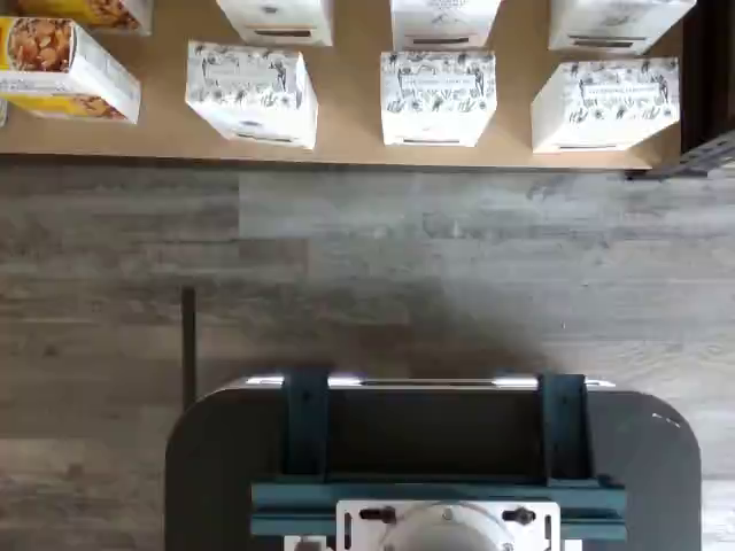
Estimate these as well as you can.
- Estimate depth: the dark teal-bracketed mount at pixel (441, 494). Round it. Spell it out.
- Fifty-eight centimetres
- Check the photo: how much farther is the spot at (105, 254) than the spot at (256, 80)? Round it. Spell it out.
- Twenty-six centimetres
- What's the range from the camera to the spot at (533, 278)? Round it. Spell it out.
- Ninety-nine centimetres
- What's the depth of the spot at (526, 39) in this frame? Round it. Spell it out.
- Ninety-two centimetres
- The spot at (66, 157) closer than 60 centimetres to the lens?
- No
- distance from the spot at (20, 300) to the dark teal-bracketed mount at pixel (441, 494)? Round it. Spell it out.
- Seventy-three centimetres
- Straight-line distance, the spot at (533, 278) to the spot at (105, 254)? Round it. Spell it out.
- Sixty-two centimetres
- Give the depth of the spot at (712, 348) relative to the camera. Round it. Spell it out.
- Ninety-eight centimetres
